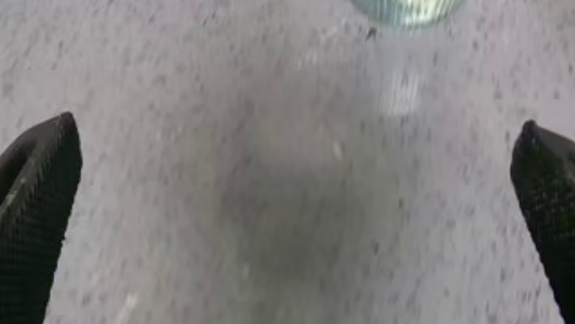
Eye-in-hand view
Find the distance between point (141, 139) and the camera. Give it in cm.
32.3cm.
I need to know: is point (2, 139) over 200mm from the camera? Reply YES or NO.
YES
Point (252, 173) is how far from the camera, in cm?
The depth is 31.0cm.
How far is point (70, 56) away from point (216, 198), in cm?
I get 13.2cm.
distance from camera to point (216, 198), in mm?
It's about 308mm away.
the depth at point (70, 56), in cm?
Approximately 34.6cm.
